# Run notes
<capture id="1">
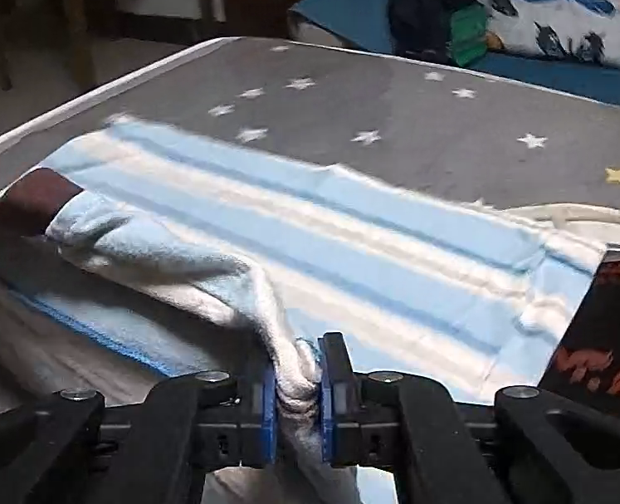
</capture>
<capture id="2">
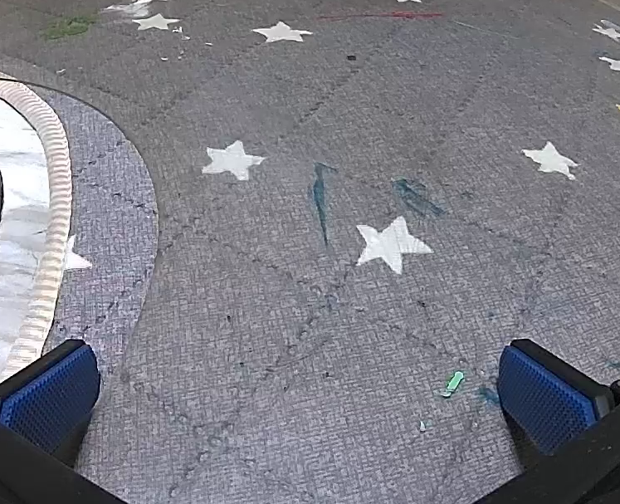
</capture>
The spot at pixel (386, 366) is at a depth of 16 centimetres.
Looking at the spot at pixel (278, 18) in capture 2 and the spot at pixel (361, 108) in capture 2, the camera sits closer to the spot at pixel (361, 108) in capture 2.
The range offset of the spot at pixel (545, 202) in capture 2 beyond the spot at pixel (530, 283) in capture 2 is 3 centimetres.
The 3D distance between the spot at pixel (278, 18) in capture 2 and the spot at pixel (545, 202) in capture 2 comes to 19 centimetres.
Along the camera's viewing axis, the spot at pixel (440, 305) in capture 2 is 18 centimetres out.
